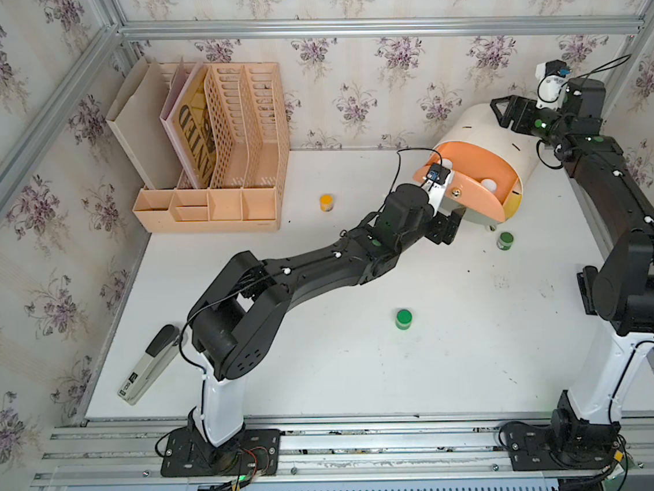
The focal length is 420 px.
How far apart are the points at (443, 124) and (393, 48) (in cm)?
27.7
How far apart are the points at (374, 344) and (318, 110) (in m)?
0.636
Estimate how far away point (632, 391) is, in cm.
60.8
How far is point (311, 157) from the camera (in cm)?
122.8
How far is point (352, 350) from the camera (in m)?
0.866
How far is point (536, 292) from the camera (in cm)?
95.1
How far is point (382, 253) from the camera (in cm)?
66.9
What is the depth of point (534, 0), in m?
0.956
